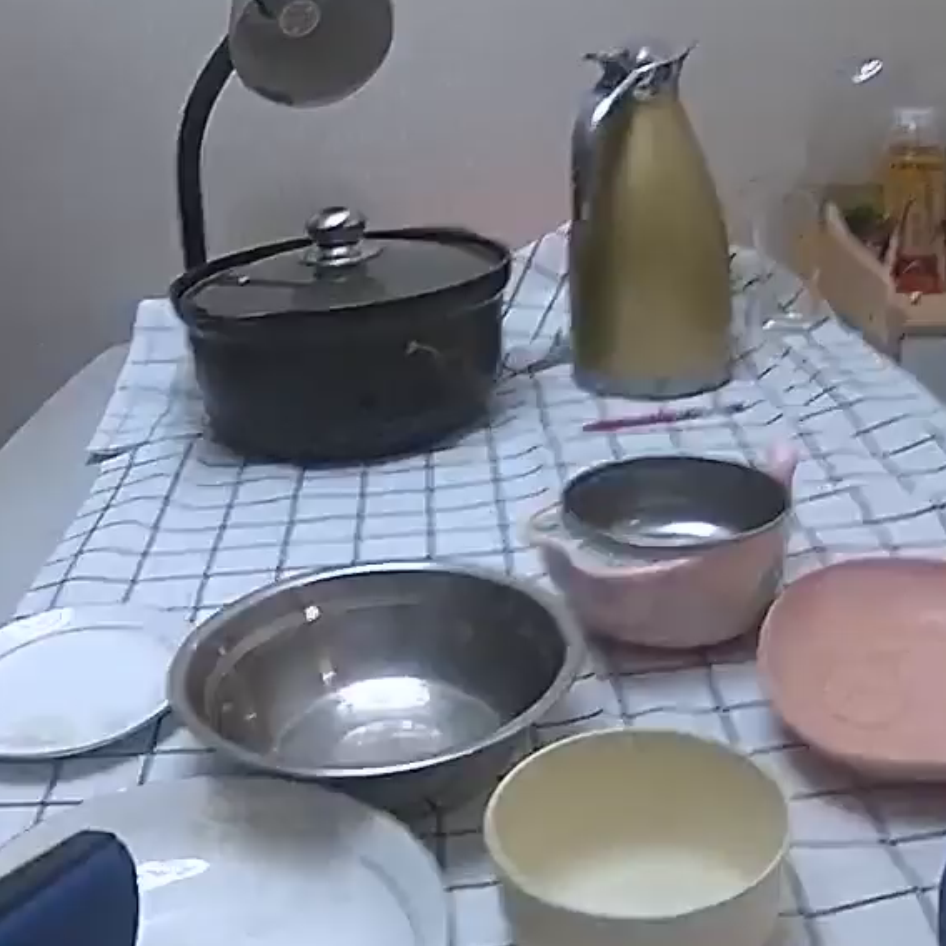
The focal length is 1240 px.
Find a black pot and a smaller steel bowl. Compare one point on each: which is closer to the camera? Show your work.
Black pot: at (333, 348), depth ≈ 85.8 cm
Smaller steel bowl: at (380, 672), depth ≈ 62.5 cm
Compare the depths: 62.5 < 85.8
Closer: smaller steel bowl
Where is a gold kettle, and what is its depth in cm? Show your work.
Location: (648, 229)
Opposite edges: (643, 47), (653, 396)
Apparent size = √((653 − 643)² + (396 − 47)²) = 349 px
Physical size ≈ 28.6 cm
Depth = focal length × physical size / apparent size = 1240 × 28.6 / 349 = 101.6 cm
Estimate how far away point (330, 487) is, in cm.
87.7
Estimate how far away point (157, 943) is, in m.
0.458
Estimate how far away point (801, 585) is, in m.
0.646
